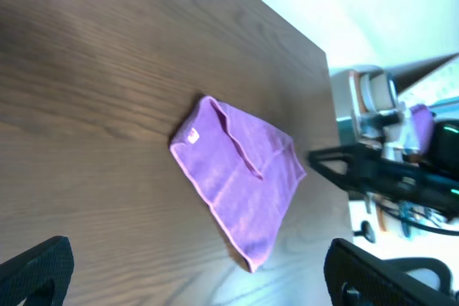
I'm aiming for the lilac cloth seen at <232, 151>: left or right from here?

Hmm, right.

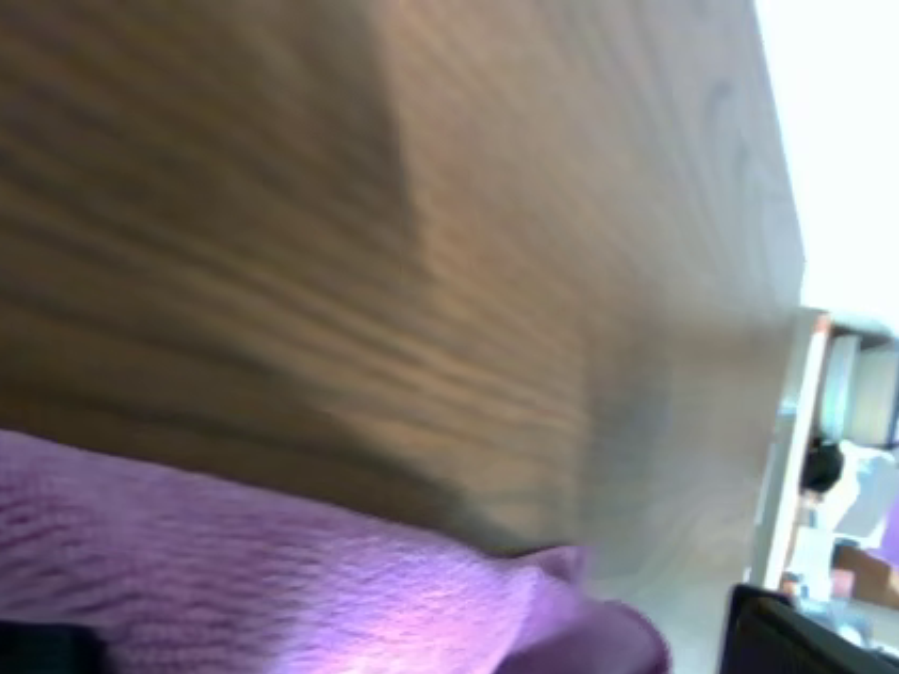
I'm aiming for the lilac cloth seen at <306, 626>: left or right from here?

Hmm, left.

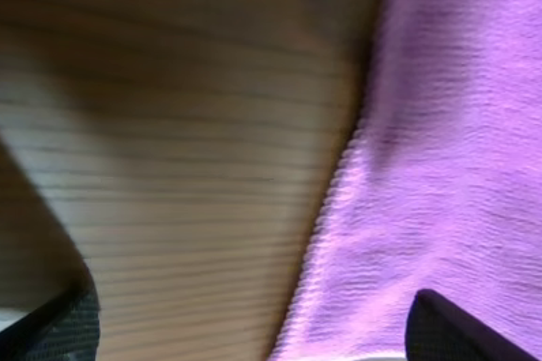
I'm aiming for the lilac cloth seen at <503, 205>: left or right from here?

Hmm, right.

